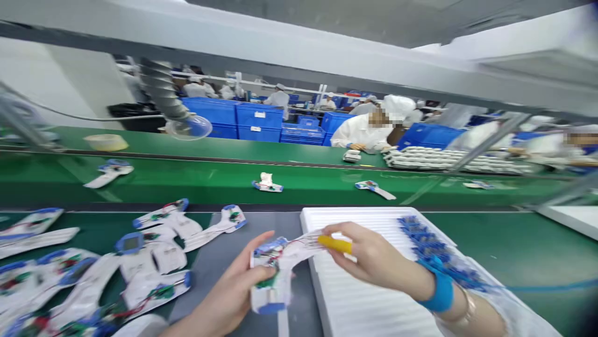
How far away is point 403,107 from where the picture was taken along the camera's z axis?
87.2cm

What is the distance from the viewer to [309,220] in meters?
0.40

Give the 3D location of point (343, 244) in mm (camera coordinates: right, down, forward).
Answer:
(67, 134, 196)

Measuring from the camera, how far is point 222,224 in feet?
1.26

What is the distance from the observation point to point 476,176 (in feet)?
3.14

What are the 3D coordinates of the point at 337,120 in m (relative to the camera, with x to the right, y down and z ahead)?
(0.605, -0.908, 1.969)

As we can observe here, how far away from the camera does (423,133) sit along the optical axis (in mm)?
2389

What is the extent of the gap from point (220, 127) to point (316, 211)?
2.12 meters

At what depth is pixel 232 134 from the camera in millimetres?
2059

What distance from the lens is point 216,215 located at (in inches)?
15.99

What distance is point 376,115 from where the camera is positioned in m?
1.10

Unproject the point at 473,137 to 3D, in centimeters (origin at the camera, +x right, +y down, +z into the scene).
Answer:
(171.9, -41.1, 137.6)

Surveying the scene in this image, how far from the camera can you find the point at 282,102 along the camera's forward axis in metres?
3.29

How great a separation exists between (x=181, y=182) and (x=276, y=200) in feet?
2.42

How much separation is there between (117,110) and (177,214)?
2644 millimetres
